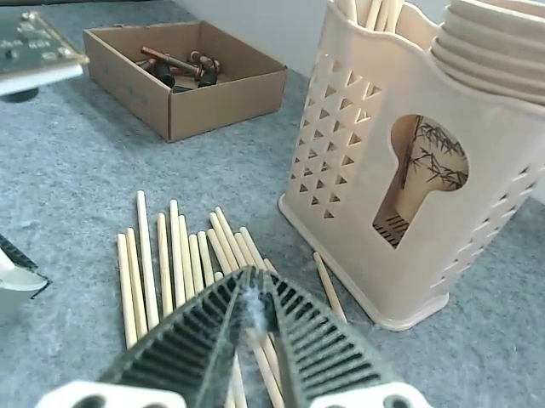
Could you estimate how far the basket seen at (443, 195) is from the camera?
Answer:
188 millimeters
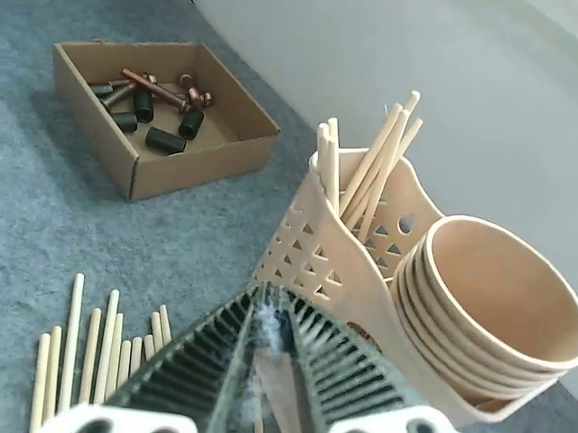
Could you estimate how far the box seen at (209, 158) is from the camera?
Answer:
356 millimeters
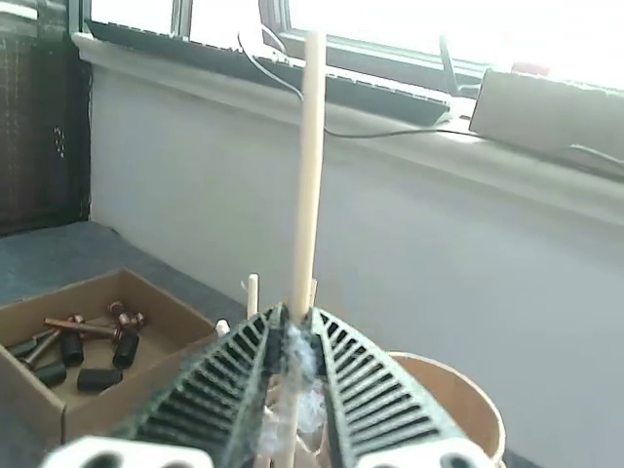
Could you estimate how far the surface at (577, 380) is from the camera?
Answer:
386 millimeters
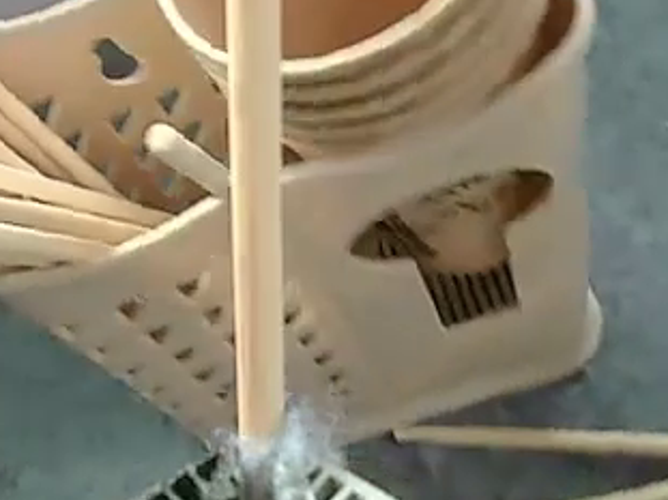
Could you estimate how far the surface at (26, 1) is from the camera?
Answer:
457 millimeters
